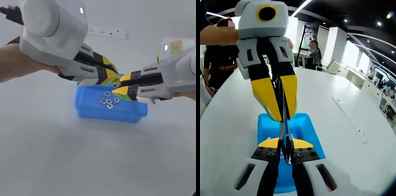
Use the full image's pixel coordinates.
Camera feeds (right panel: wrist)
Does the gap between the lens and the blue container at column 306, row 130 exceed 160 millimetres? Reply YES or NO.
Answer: YES
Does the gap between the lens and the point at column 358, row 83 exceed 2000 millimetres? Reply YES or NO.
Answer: YES
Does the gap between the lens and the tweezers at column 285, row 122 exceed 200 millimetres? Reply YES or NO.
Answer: NO
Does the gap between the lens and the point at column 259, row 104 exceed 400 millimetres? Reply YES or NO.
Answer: NO
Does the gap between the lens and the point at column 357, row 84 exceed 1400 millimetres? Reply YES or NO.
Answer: YES
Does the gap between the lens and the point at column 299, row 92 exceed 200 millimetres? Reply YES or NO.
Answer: YES
